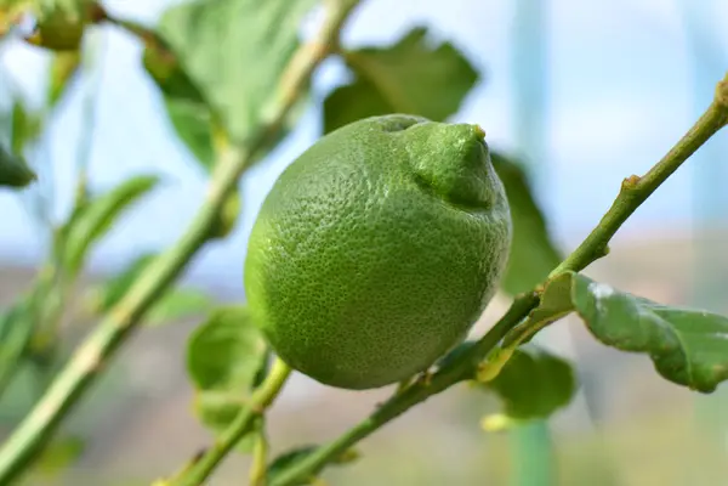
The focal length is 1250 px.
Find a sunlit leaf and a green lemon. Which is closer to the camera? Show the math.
Sunlit leaf: pixel (402, 82), depth: about 43.2 cm
Green lemon: pixel (379, 250), depth: about 26.9 cm
Depths: 26.9 < 43.2
Closer to the camera: green lemon
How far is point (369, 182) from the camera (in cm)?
27.5
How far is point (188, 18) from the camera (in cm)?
45.2
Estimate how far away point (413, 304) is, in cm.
26.9
